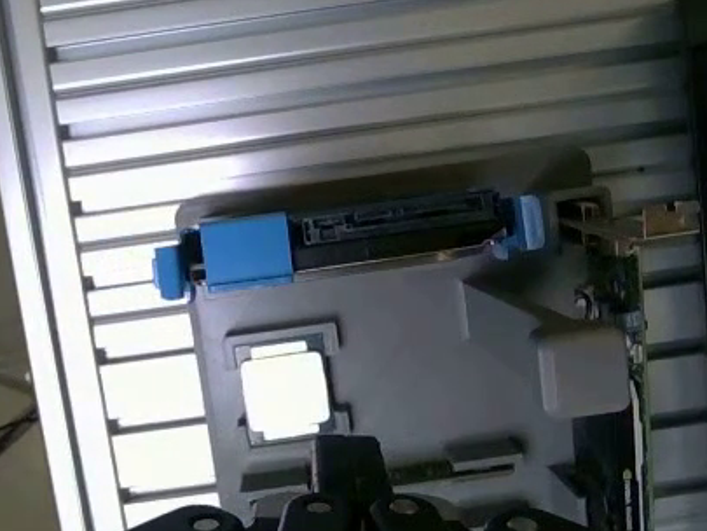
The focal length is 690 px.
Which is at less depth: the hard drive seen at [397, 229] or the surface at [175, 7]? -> hard drive seen at [397, 229]
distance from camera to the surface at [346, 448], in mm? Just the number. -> 143
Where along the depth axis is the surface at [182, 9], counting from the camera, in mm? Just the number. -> 346
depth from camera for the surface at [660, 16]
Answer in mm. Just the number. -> 367
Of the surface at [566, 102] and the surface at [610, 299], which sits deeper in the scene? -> surface at [566, 102]
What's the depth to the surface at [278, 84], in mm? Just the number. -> 354
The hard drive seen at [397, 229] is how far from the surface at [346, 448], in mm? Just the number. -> 85
